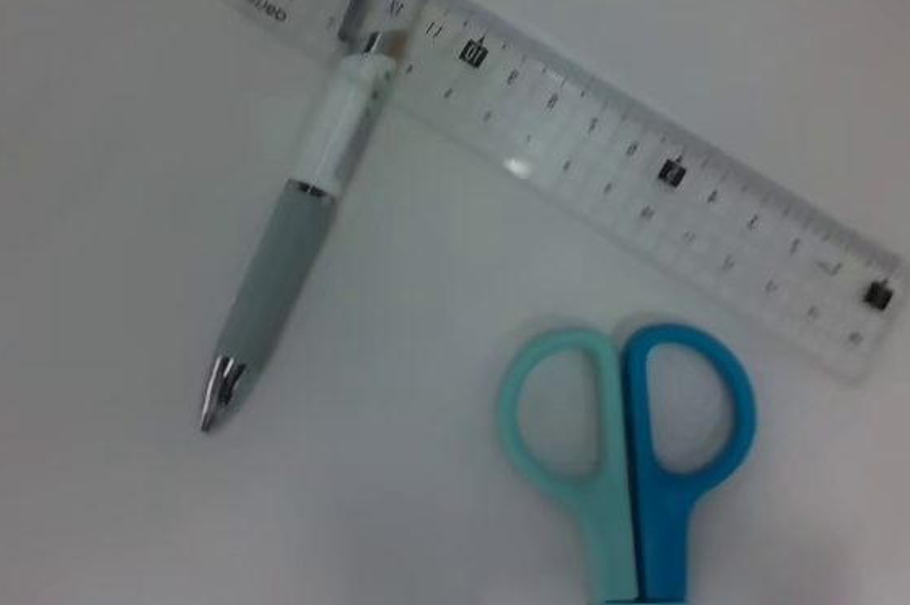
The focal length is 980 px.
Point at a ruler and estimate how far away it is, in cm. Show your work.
Location: (608, 158)
Edge pixels: (534, 191), (601, 80)
Size in pixels = sqrt((601 - 534)**2 + (191 - 80)**2) = 130 px
Real size ~ 2.9 cm
Distance from the camera = focal length * real size / size in pixels = 980 * 2.9 / 130 = 21.9 cm
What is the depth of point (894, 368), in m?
0.20
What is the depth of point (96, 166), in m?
0.22
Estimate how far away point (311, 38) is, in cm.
22.0
